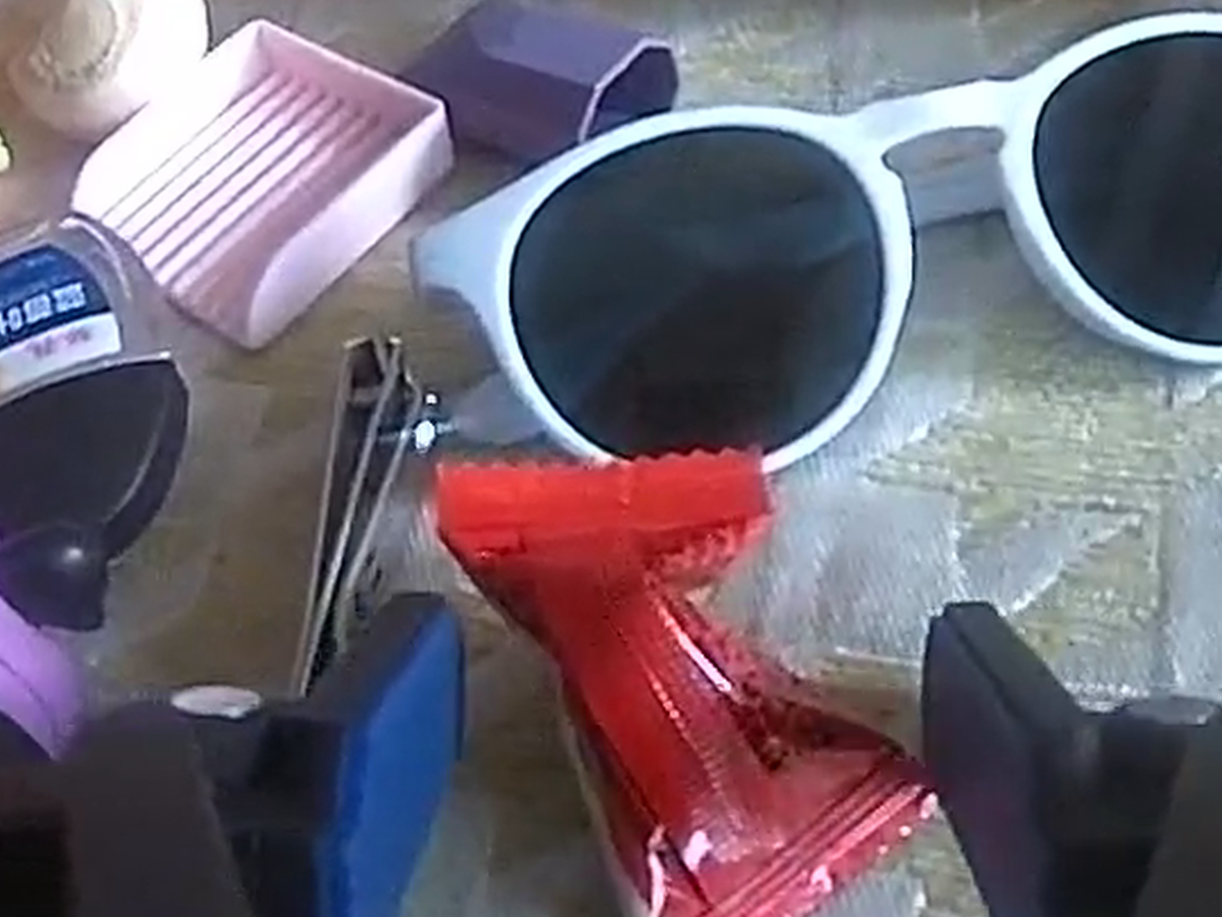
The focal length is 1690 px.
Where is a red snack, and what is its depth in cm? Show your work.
Location: (741, 795)
Edges: (594, 467), (803, 915)
Size in the image = √((803 - 594)² + (915 - 467)²) = 494 px
Physical size ≈ 4.8 cm
Distance = focal length · physical size / size in the image = 1690 · 4.8 / 494 = 16.4 cm
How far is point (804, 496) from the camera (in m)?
0.190
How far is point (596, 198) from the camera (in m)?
0.193
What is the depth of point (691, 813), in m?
0.150
